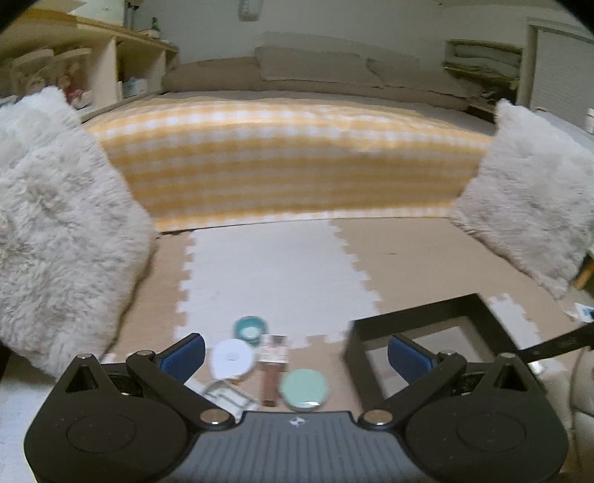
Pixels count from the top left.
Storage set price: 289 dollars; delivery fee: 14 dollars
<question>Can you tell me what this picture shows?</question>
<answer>A gripper's view of a bedroom with a few small items and a black-rimmed tray on a floor of interlocking mats, in front of a bed and between fluffy cushions.</answer>
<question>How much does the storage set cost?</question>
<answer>The storage set costs 289 dollars.</answer>
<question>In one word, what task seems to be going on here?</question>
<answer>Sorting</answer>
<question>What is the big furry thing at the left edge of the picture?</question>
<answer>A fluffy white cushion</answer>
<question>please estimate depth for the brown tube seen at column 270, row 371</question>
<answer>Maybe 0.29 meters.</answer>
